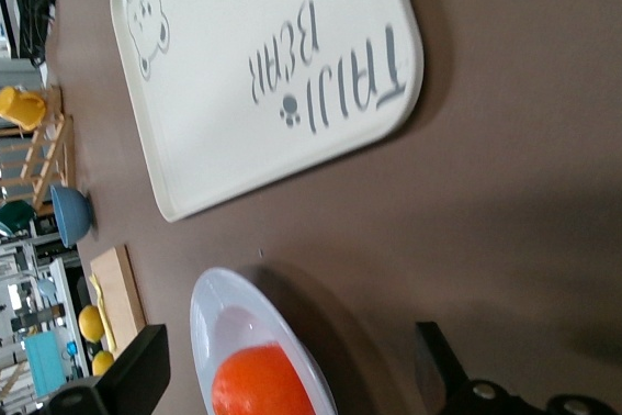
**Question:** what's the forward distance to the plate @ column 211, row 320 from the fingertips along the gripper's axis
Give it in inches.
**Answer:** Roughly 6.9 in.

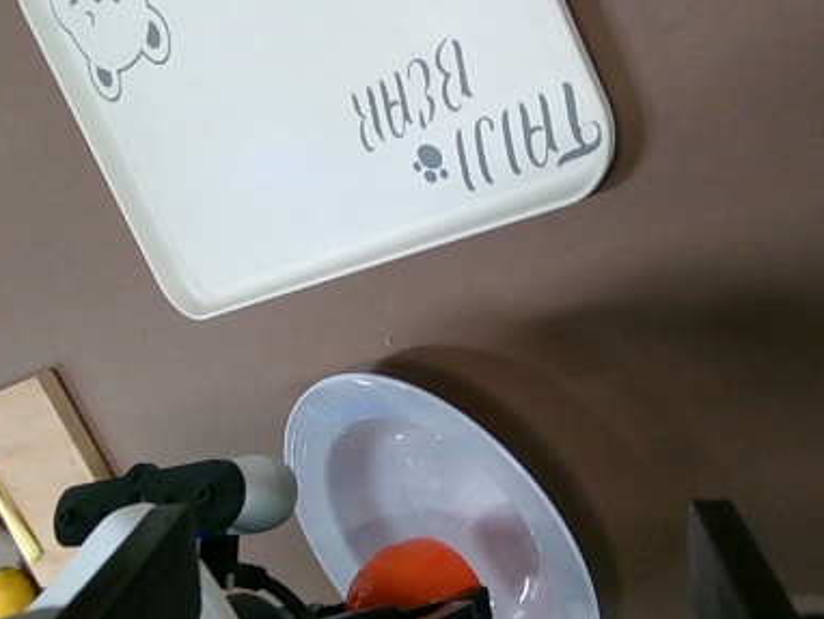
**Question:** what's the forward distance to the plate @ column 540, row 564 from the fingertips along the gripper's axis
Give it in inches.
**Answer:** Roughly 9.9 in.

